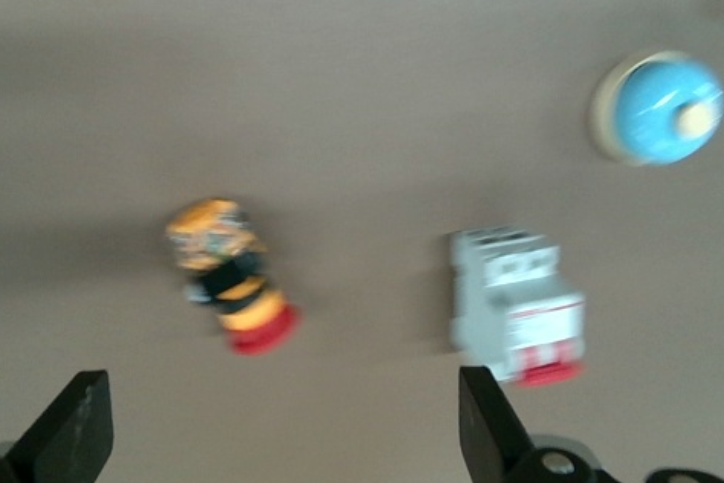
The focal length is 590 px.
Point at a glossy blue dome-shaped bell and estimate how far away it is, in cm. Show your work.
Pixel: (659, 106)
Edges: (657, 54), (657, 164)
Apparent size = 164 - 54 = 110 px
Actual size ≈ 6.2 cm
Depth = focal length * actual size / apparent size = 590 * 6.2 / 110 = 33.3 cm
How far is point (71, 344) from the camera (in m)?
0.310
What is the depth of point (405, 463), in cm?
38.0
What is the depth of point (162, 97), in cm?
28.7
